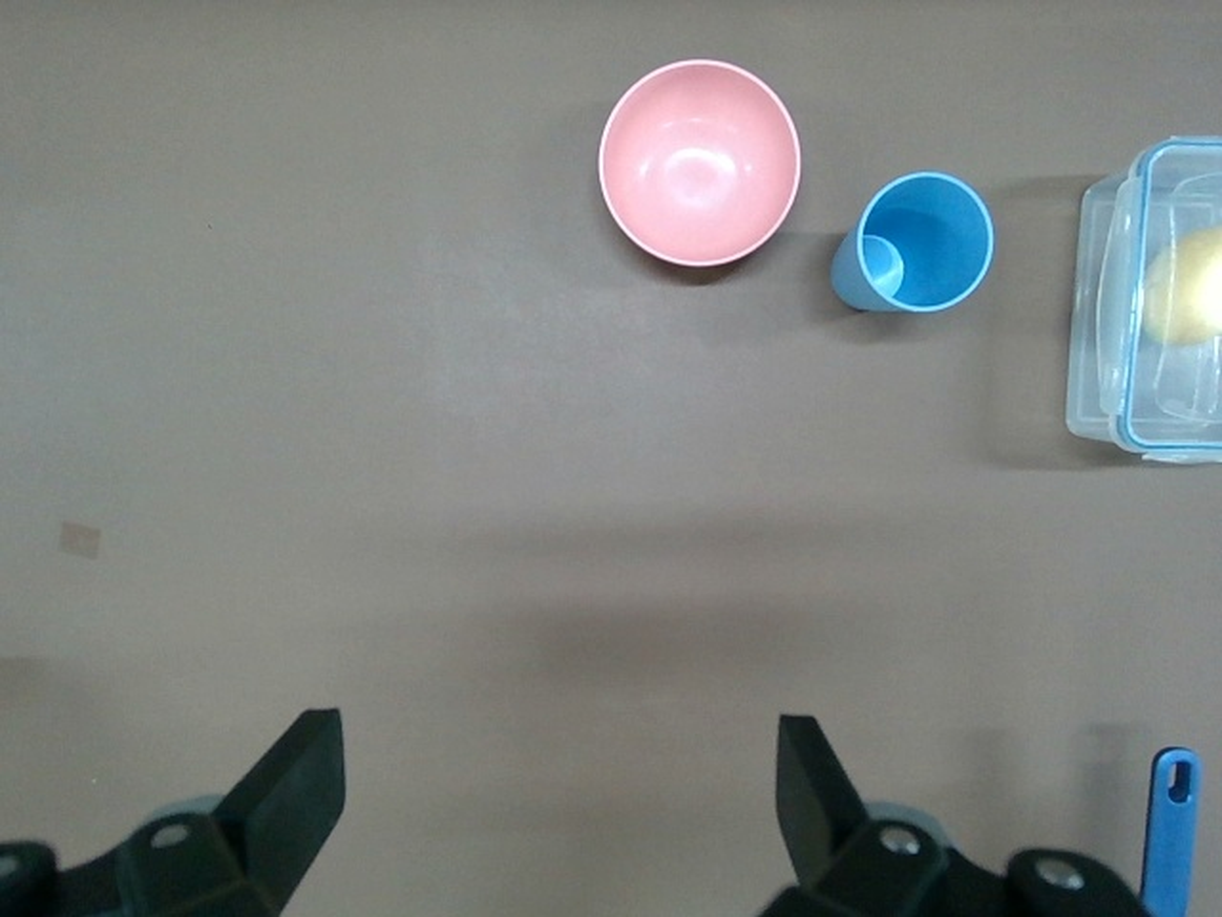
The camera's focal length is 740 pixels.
**how wide would u say the pink bowl at 697,153 is**
0.133 metres

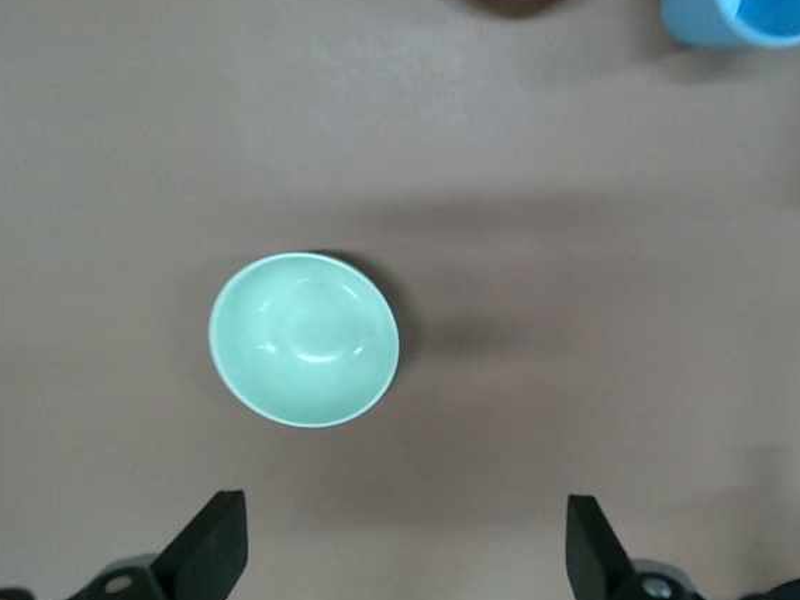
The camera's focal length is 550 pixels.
**how wide would u say the green bowl at 304,340 is**
0.136 metres

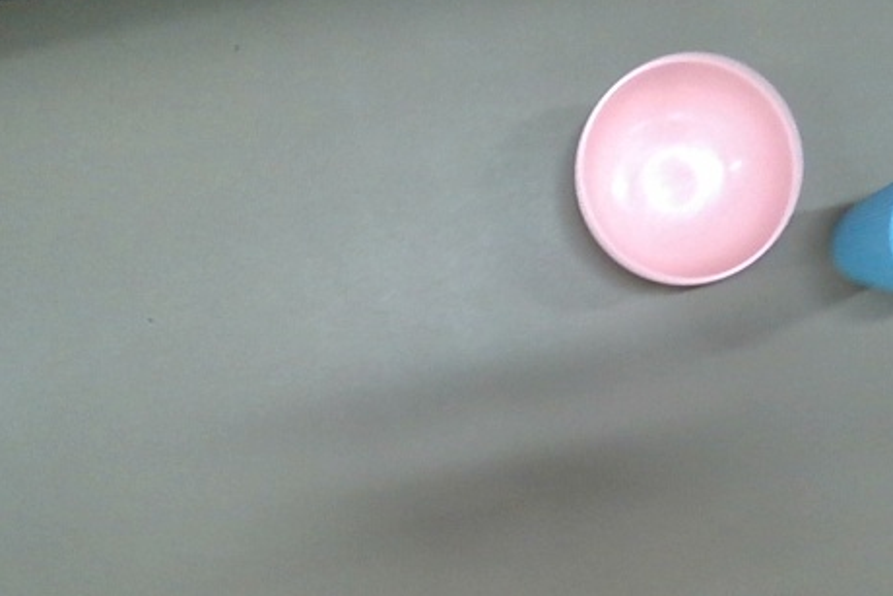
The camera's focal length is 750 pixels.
**how wide would u say the smooth pink bowl at 690,162 is**
0.134 metres

